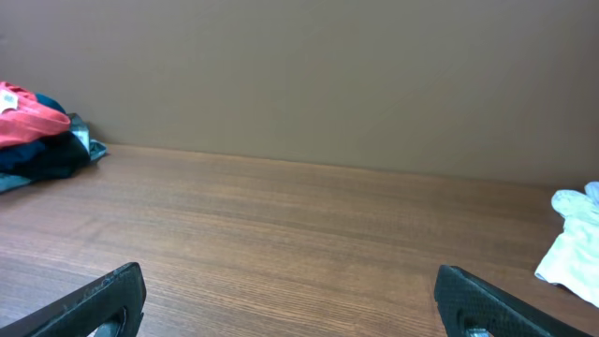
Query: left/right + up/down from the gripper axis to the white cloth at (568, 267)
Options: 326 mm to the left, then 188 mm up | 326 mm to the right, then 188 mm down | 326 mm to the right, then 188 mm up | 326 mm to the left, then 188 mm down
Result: 326 mm to the right, then 188 mm down
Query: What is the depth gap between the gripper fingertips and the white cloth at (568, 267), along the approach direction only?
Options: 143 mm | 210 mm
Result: 210 mm
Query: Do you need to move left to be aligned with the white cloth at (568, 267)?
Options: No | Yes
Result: No
